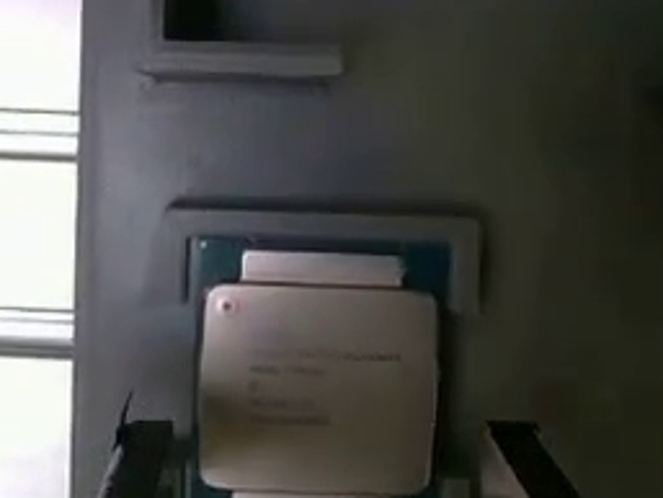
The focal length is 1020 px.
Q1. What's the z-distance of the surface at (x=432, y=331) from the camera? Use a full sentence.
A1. The camera is separated from the surface at (x=432, y=331) by 18.6 centimetres.

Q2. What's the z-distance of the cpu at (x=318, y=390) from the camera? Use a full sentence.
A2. The camera is separated from the cpu at (x=318, y=390) by 18.6 centimetres.

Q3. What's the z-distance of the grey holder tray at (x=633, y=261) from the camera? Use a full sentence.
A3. The camera is separated from the grey holder tray at (x=633, y=261) by 20.2 centimetres.

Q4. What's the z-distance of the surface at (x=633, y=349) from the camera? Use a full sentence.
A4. The camera is separated from the surface at (x=633, y=349) by 20.4 centimetres.

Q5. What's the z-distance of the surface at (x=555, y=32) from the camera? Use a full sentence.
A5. The camera is separated from the surface at (x=555, y=32) by 19.5 centimetres.

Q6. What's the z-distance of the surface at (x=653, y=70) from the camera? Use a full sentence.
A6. The camera is separated from the surface at (x=653, y=70) by 19.7 centimetres.

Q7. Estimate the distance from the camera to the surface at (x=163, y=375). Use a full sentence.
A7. The camera sees the surface at (x=163, y=375) at a depth of 19.6 centimetres.

